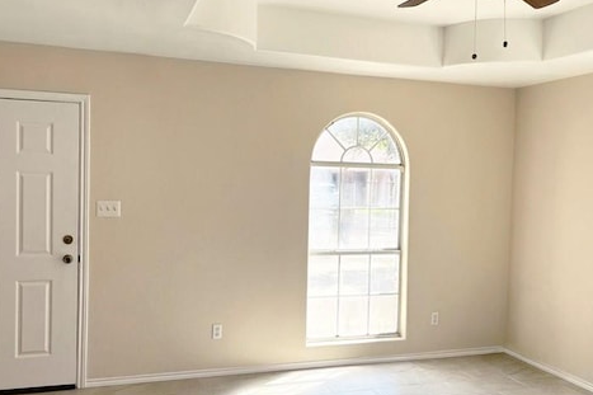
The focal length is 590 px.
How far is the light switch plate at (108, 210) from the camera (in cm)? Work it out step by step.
Endpoints: (96, 208), (121, 208)
Actual size: about 18.0 cm
Size in the image = 121 - 96 = 25 px
Depth = focal length * actual size / size in the image = 590 * 18.0 / 25 = 424.8 cm
